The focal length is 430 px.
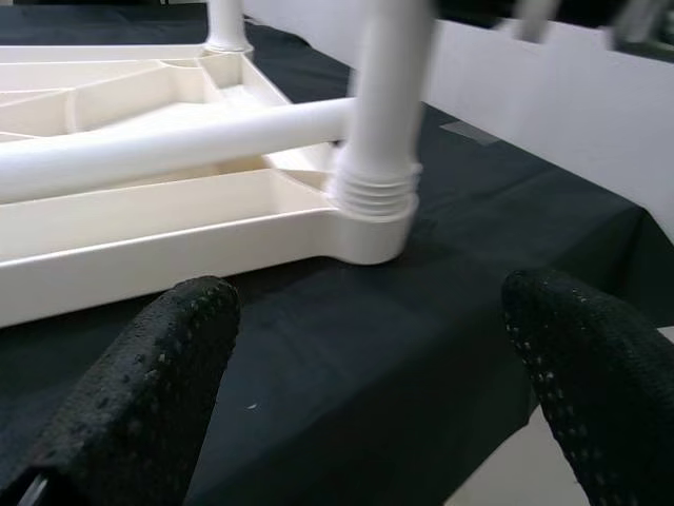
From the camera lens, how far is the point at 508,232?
33.3cm

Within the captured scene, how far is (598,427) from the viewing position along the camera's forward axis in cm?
6.7

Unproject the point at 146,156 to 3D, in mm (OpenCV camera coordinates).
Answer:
(-99, -50, 227)

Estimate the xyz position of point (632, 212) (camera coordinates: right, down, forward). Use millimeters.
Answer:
(259, -36, 381)

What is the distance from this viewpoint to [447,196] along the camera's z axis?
0.368 m

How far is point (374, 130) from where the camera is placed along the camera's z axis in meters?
0.236

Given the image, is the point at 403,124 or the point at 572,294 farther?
the point at 403,124

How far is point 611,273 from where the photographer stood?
15.32 inches

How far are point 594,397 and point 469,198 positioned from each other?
12.42 inches

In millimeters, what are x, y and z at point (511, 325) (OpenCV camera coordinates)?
(38, 16, 96)

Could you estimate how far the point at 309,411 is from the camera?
0.649ft

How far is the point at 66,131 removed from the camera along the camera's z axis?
0.352m

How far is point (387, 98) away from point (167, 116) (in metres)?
0.263

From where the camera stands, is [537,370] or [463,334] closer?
[537,370]

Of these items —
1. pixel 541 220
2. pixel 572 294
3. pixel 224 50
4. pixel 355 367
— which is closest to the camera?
pixel 572 294

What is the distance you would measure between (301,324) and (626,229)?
31.1 cm

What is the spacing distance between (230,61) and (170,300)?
1.489 feet

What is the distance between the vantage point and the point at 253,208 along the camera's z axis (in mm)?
281

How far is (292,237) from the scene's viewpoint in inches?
10.15

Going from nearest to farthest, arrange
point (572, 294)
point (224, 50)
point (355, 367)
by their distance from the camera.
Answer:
point (572, 294)
point (355, 367)
point (224, 50)

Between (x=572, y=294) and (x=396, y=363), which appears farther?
(x=396, y=363)

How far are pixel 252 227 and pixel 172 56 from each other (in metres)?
0.310

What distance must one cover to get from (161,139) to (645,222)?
0.398 meters
